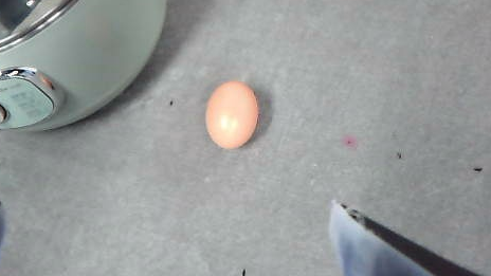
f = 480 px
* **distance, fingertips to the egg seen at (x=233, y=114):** 24.8 cm
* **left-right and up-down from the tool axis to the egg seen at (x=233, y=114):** right: 4.4 cm; down: 5.8 cm
